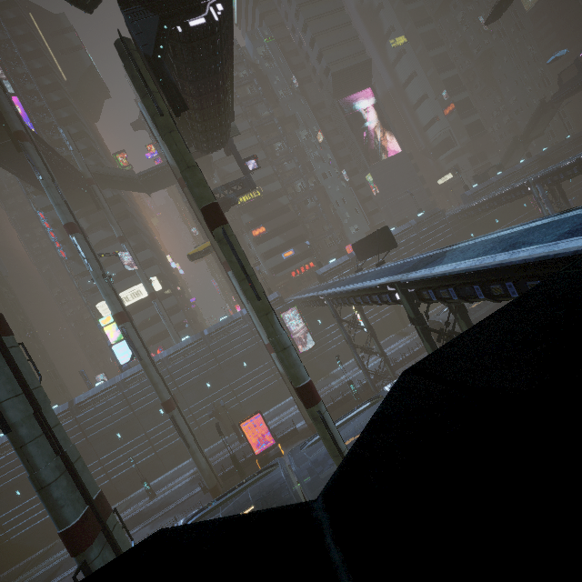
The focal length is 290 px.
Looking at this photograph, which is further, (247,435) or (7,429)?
(247,435)

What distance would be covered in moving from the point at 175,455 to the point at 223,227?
123ft

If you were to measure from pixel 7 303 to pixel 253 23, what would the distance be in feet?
248

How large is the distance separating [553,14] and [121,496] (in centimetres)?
14357

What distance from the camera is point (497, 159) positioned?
73.9 meters

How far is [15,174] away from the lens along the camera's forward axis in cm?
3609

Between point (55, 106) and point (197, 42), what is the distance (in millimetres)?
52342

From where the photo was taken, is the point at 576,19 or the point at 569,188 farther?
the point at 576,19

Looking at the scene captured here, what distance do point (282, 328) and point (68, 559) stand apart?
37521mm

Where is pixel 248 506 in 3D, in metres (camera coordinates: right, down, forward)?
(-2.38, 12.18, 16.41)

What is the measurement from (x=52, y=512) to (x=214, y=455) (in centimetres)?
2737

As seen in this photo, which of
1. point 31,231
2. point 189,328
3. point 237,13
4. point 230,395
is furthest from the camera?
point 31,231

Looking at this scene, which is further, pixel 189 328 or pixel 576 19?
pixel 576 19

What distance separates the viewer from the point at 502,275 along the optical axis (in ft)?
31.5

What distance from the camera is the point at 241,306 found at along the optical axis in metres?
53.1

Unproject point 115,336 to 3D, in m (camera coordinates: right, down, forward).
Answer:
(-16.01, 4.10, 26.48)

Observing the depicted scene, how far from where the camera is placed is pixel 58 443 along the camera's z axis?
39.7ft

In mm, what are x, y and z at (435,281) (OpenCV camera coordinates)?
(6304, -418, 12727)

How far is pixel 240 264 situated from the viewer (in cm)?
1265

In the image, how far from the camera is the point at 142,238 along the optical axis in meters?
49.7

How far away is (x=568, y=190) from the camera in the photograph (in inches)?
2072

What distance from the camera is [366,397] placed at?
1205 inches

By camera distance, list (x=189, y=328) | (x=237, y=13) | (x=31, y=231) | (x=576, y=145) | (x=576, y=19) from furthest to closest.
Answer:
1. (x=576, y=19)
2. (x=31, y=231)
3. (x=237, y=13)
4. (x=576, y=145)
5. (x=189, y=328)
